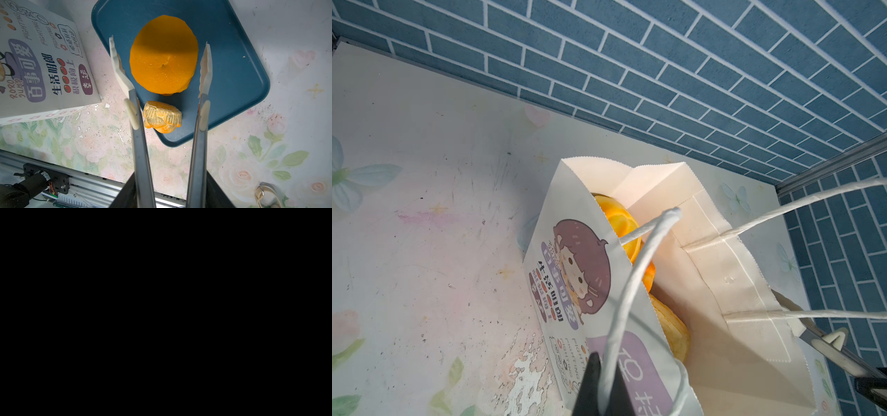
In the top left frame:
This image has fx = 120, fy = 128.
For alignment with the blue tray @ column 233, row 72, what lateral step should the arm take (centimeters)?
14.4 cm right or so.
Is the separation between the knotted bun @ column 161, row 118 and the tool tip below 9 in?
yes
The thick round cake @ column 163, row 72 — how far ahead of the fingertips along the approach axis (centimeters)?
About 14.0 cm, forward only.
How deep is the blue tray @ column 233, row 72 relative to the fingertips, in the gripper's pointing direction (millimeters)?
198 mm more.
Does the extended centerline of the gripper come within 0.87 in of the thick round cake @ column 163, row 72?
no
